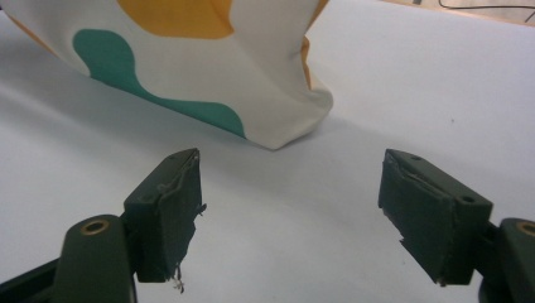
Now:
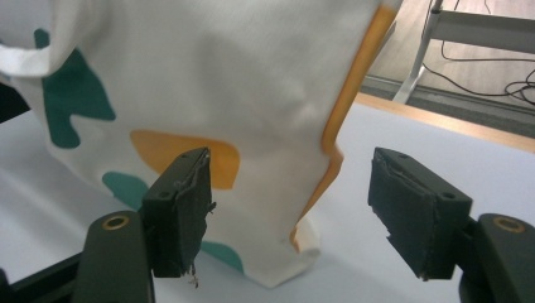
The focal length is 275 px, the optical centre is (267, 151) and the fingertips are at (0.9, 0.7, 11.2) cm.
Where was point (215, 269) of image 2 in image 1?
[210, 137]
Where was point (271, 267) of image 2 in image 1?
[275, 125]
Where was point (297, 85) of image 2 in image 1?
out of view
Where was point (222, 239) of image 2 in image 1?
[217, 99]
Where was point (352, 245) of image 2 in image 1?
[364, 111]
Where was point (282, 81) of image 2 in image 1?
out of view
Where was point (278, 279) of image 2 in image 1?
[283, 139]
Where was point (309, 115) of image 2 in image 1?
out of view
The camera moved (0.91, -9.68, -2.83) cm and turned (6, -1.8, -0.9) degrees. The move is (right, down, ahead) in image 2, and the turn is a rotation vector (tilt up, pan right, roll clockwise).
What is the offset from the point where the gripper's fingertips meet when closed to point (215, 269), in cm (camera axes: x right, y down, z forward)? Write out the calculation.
Match in image 1: (210, 137)
Lens distortion: small
Without the rotation = (210, 137) rotated by (-6, 1.8, 0.9) degrees = (219, 165)
Parallax in y = 165 - 269 = -104 px
Pixels from centre = 165 - 151 = 14 px
Depth = (focal length * move down - pixels from centre * move ahead) / parallax = (275 * (-9.68) - 14 * (-2.83)) / (-104) = (-2662 - (-39.62)) / (-104) = -2622.38 / (-104) = 25.2 cm
Right of the camera = (x - centre x) * depth / focal length = (215 - 267) * 25.2 / 275 = -4.8 cm
Down from the camera = (y - centre y) * depth / focal length = (269 - 151) * 25.2 / 275 = 10.8 cm
From the fingertips = (right, down, depth) - fingertips = (-4.8, 10.8, 25.2) - (0.9, 0.7, 11.2) = (-5.7, 10.1, 14.0) cm
Would closing now pinch that exact spot? no
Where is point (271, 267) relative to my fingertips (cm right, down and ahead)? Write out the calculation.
Match in image 1: (275, 125)
Lens distortion: small
Without the rotation = (275, 125) rotated by (-6, 1.8, 0.9) degrees = (284, 154)
Parallax in y = 154 - 267 = -113 px
Pixels from centre = 154 - 151 = 3 px
Depth = (focal length * move down - pixels from centre * move ahead) / parallax = (275 * (-9.68) - 3 * (-2.83)) / (-113) = (-2662 - (-8.49)) / (-113) = -2653.51 / (-113) = 23.5 cm
Right of the camera = (x - centre x) * depth / focal length = (271 - 267) * 23.5 / 275 = 0.3 cm
Down from the camera = (y - centre y) * depth / focal length = (267 - 151) * 23.5 / 275 = 9.9 cm
From the fingertips = (right, down, depth) - fingertips = (0.3, 9.9, 23.5) - (0.9, 0.7, 11.2) = (-0.6, 9.2, 12.3) cm
Would closing now pinch that exact spot? no
